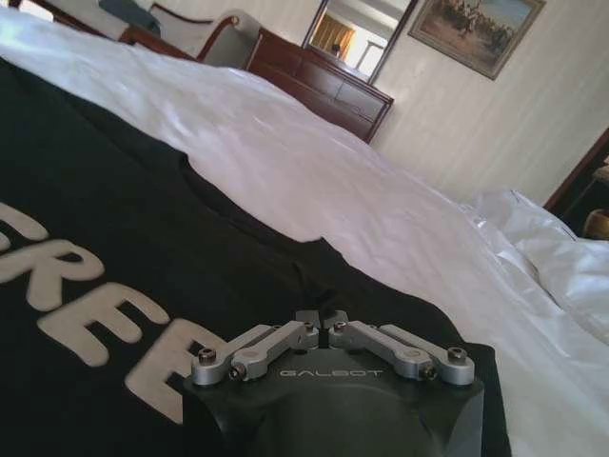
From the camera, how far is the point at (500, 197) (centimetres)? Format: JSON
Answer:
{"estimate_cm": 132.3}
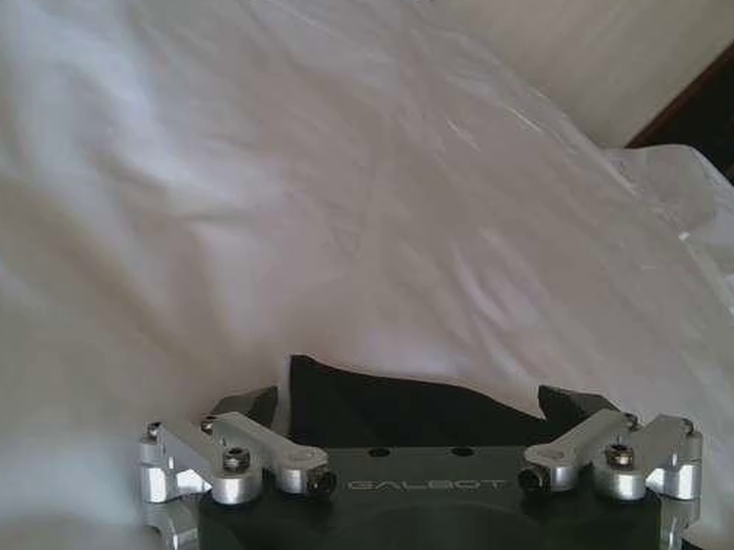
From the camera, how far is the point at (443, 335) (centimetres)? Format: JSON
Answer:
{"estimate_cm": 29.4}
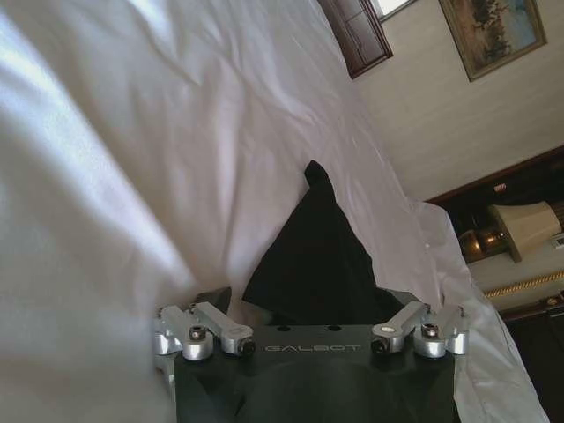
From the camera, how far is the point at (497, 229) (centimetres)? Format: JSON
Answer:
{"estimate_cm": 244.3}
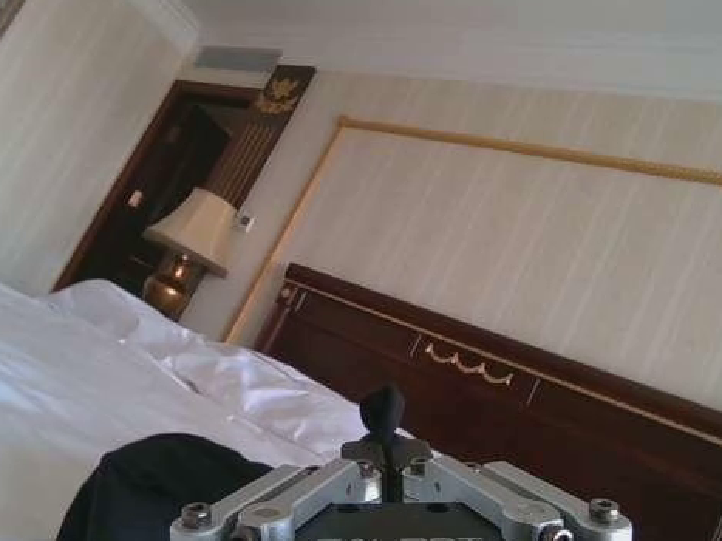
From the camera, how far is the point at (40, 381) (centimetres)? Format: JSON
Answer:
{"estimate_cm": 60.8}
